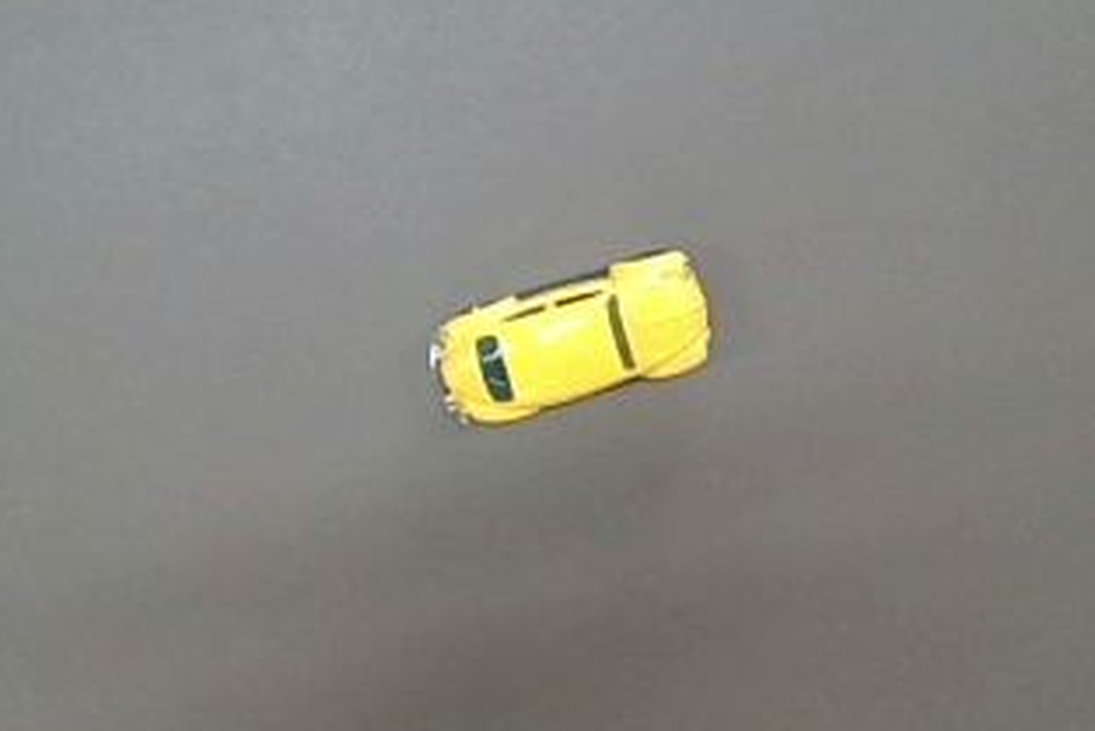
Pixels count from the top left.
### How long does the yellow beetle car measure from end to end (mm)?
109

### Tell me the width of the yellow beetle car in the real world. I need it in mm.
43

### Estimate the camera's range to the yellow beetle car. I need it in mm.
515

